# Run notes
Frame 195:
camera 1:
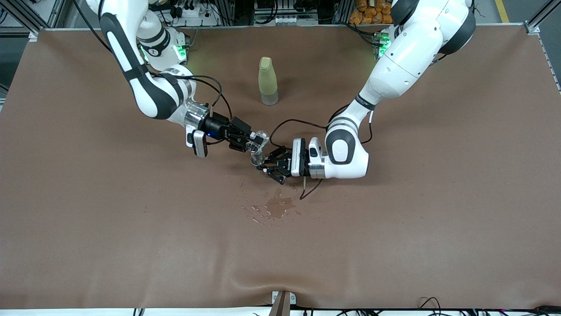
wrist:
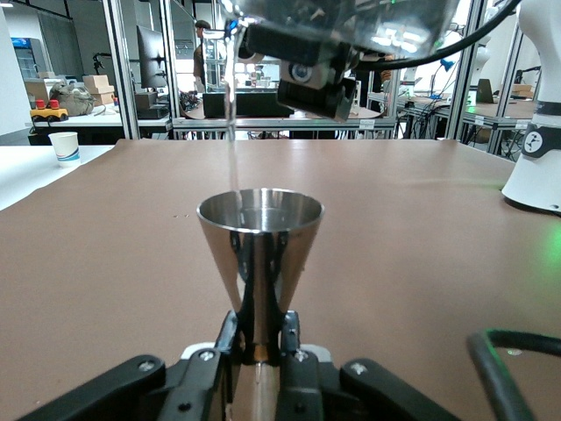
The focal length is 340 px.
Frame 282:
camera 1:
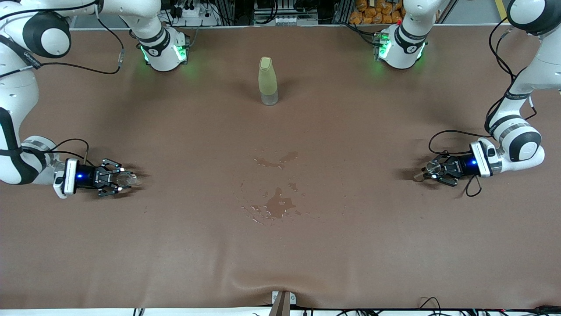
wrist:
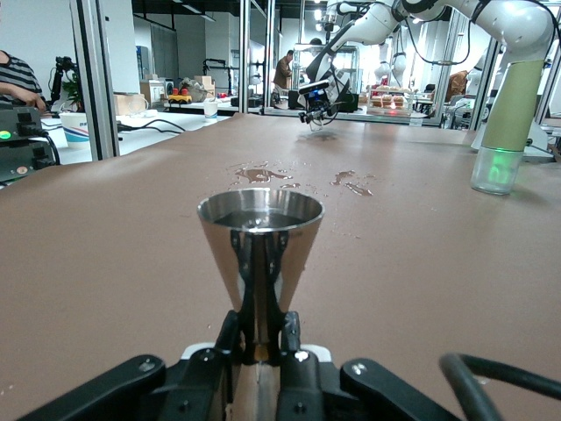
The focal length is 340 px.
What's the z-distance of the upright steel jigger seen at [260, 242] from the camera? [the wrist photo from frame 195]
about 107 millimetres
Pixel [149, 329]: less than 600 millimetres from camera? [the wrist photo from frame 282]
yes
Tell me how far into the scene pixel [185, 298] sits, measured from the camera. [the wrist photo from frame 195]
about 375 millimetres
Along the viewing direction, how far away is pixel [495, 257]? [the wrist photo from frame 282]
about 389 millimetres
